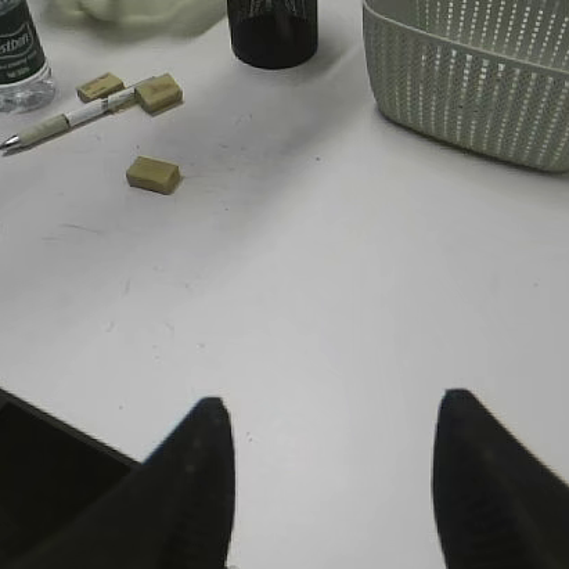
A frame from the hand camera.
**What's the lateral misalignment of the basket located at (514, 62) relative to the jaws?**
right 0.122m

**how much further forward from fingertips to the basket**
0.367m

